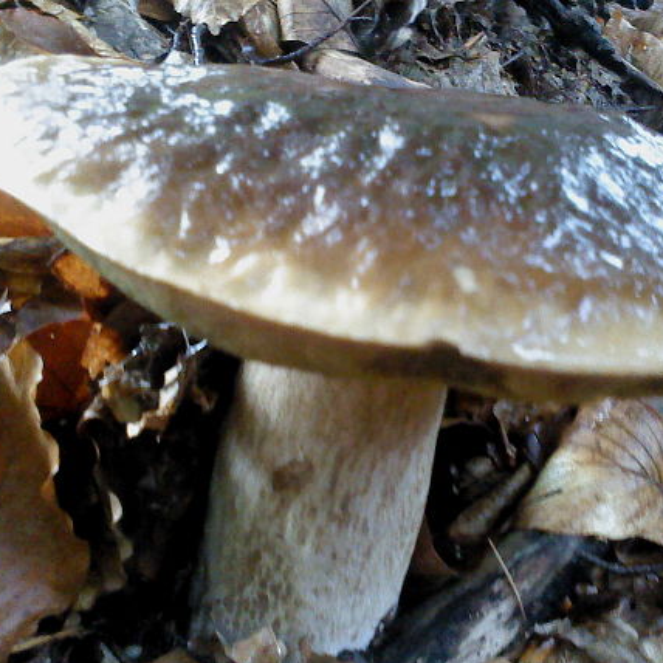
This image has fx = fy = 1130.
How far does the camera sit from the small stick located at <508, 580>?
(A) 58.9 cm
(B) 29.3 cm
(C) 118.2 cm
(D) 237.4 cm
B
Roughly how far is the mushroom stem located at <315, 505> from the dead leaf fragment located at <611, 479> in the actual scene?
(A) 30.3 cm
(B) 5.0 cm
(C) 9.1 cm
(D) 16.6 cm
C
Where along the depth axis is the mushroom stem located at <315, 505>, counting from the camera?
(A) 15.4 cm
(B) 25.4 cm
B
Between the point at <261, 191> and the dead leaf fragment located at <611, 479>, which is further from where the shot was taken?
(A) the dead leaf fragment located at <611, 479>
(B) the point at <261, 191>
A
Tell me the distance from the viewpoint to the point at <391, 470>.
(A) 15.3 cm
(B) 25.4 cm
B
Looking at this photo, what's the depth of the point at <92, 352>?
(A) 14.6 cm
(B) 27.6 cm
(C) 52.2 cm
B
